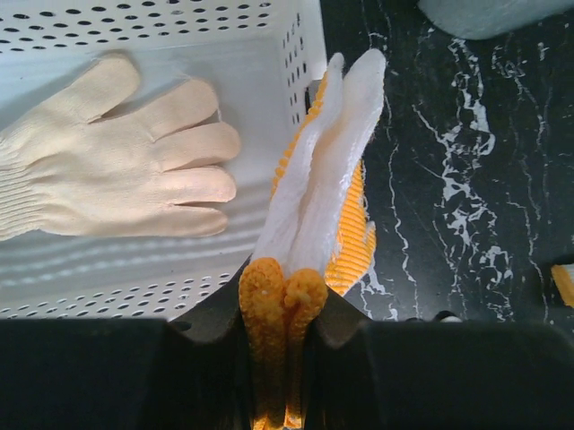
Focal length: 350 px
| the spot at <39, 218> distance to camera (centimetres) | 27 |
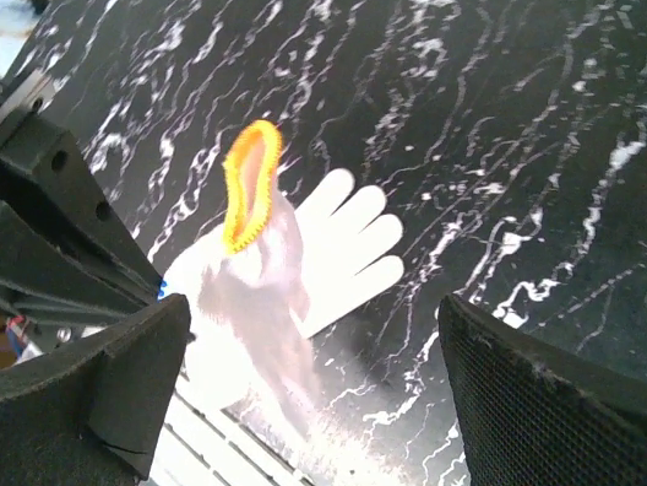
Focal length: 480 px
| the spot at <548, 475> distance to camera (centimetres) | 8 |
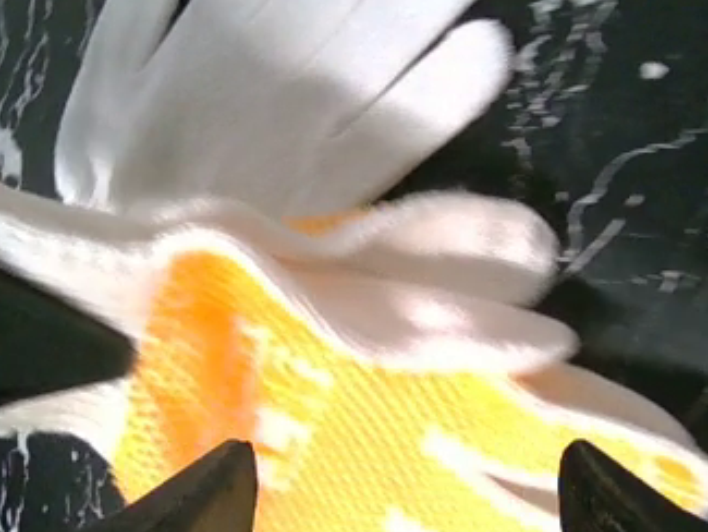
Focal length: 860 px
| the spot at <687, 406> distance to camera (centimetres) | 21 |
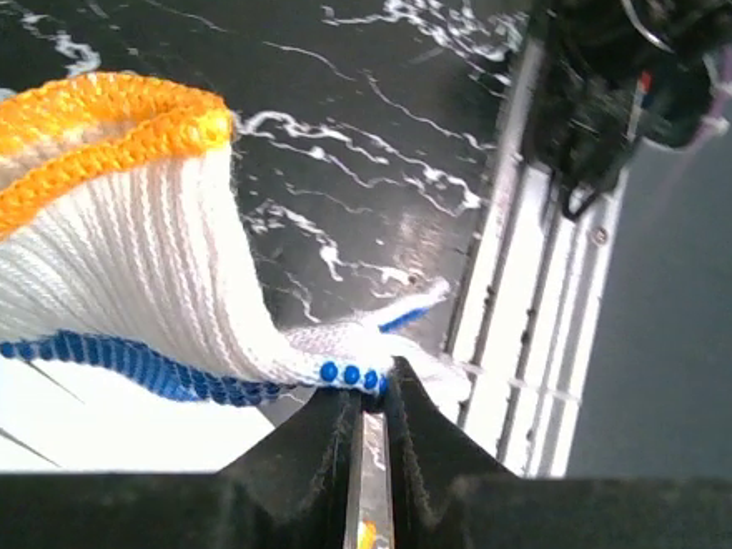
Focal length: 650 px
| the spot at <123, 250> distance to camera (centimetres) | 10 |
